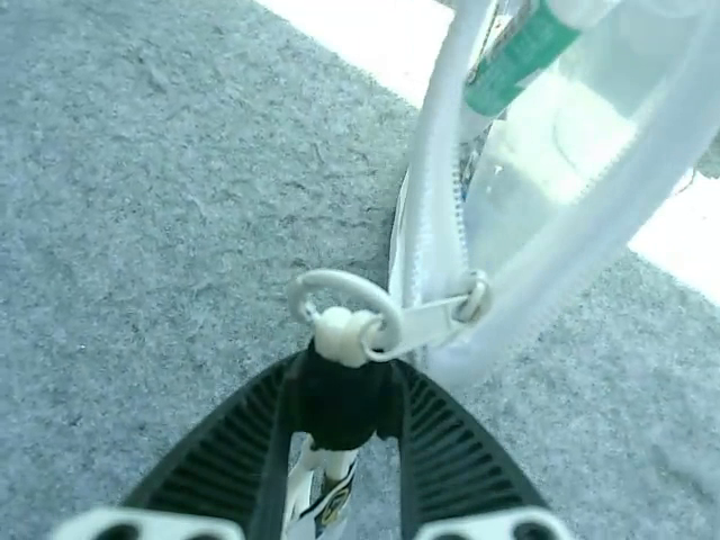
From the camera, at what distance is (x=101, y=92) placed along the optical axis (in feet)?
1.00

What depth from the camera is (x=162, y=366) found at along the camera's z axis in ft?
0.78

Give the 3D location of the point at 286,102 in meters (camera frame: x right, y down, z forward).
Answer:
(-0.054, -0.105, 0.317)

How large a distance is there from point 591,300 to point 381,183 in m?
0.13

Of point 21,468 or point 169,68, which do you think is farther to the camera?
point 169,68

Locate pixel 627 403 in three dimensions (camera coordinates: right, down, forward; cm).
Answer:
(12.6, 6.6, 25.3)

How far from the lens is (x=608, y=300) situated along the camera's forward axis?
0.28 m

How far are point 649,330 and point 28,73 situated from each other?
1.278 feet

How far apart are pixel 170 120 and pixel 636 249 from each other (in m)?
0.28

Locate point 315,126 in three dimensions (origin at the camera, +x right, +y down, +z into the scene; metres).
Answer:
(-0.035, -0.089, 0.311)

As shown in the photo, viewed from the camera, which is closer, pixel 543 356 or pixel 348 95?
pixel 543 356

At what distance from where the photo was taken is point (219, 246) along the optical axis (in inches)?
10.59

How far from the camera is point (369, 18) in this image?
1.178 ft

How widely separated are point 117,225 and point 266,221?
0.251ft

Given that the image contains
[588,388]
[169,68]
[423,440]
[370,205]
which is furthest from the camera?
[169,68]

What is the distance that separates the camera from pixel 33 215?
265mm

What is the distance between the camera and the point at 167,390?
9.21 inches

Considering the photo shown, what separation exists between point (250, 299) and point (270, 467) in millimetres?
175

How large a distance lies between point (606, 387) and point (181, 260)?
226 millimetres

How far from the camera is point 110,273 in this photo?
25.6cm

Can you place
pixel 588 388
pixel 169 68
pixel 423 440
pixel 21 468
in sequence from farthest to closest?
pixel 169 68 → pixel 588 388 → pixel 21 468 → pixel 423 440

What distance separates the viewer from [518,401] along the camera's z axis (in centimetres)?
24.8

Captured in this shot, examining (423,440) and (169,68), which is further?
(169,68)
